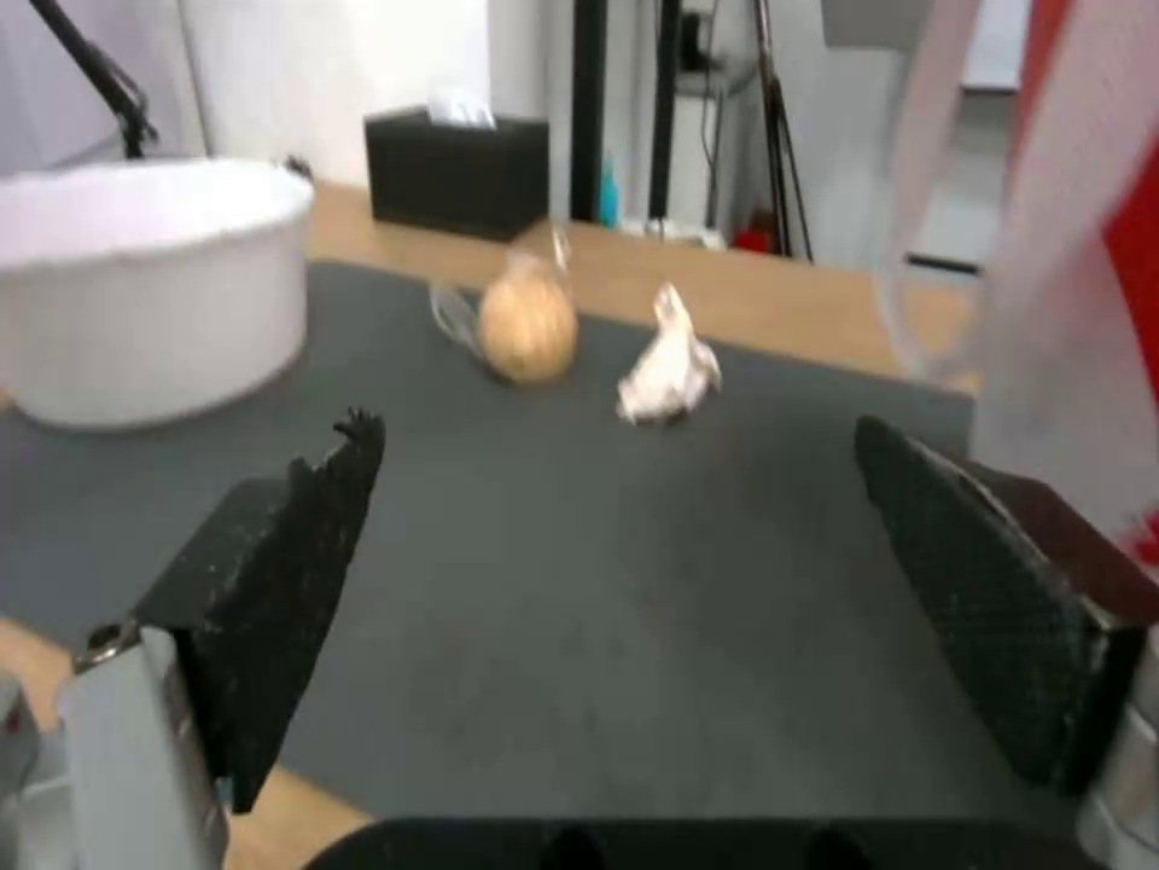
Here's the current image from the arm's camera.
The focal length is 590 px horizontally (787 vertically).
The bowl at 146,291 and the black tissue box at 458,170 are 41.0cm apart.
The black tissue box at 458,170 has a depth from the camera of 70.3cm.
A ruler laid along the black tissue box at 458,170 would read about 22.8cm.
